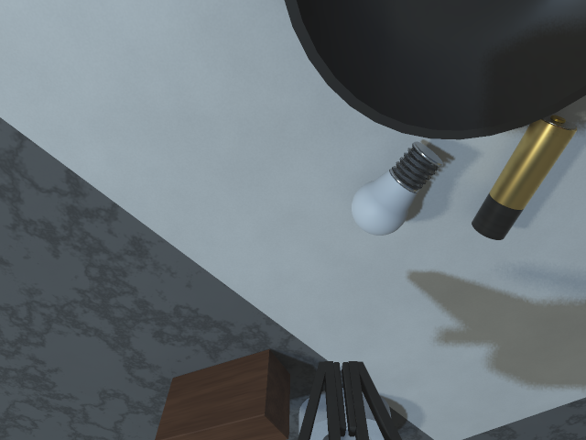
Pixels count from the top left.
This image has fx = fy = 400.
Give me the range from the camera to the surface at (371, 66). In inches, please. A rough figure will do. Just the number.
5
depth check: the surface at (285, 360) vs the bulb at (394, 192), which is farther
surface at (285, 360)
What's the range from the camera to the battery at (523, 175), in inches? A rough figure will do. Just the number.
6
